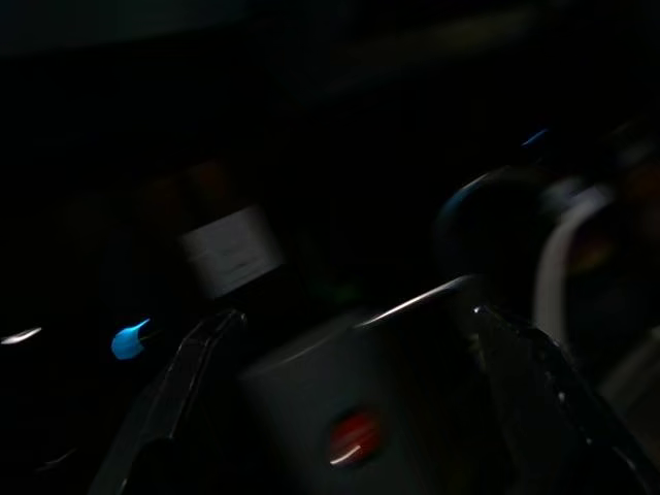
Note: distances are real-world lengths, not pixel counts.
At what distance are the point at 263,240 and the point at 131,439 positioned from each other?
42.8cm

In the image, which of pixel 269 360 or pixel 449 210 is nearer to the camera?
pixel 269 360

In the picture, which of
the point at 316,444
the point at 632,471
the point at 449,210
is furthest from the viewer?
the point at 449,210

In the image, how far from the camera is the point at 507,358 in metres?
0.090

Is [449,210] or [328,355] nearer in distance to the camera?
[328,355]

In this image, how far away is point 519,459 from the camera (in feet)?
0.278

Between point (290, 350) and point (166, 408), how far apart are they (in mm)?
301

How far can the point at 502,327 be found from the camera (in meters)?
0.093

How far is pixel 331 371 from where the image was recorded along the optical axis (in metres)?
0.363

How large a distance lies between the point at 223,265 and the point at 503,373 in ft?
1.348

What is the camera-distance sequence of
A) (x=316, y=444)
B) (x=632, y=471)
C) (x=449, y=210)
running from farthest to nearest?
1. (x=449, y=210)
2. (x=316, y=444)
3. (x=632, y=471)

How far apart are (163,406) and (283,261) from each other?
425mm

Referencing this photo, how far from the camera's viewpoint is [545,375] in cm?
7.6

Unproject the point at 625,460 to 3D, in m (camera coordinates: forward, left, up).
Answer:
(0.062, -0.042, -0.032)

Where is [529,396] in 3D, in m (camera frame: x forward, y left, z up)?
(0.081, -0.037, -0.029)

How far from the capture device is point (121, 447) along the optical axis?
66mm

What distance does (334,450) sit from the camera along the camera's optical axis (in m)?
0.356

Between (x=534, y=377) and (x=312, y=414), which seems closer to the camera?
(x=534, y=377)

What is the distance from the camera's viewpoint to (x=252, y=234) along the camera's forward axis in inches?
19.11

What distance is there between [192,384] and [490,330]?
67 mm

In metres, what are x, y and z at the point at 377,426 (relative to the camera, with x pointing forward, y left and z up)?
(0.371, -0.038, -0.160)

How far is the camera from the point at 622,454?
62 mm

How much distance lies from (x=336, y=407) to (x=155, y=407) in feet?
1.021
